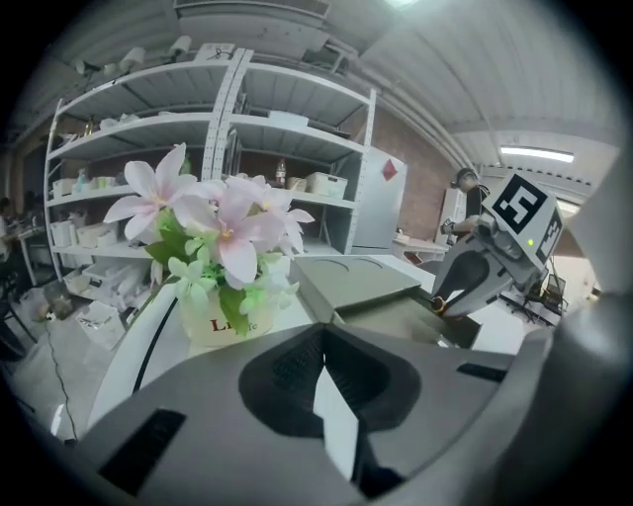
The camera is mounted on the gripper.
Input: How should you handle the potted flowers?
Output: Hold the pot gently, avoid crushing petals
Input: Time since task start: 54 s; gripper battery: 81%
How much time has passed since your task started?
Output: 54 seconds have passed since the task started.
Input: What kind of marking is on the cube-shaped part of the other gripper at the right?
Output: a black and white square marker
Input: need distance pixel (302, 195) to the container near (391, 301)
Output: 82.3 cm.
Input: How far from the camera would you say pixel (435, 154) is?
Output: 206.5 cm.
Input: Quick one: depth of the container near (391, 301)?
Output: 28.3 cm.
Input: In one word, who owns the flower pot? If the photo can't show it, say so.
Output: Unknown
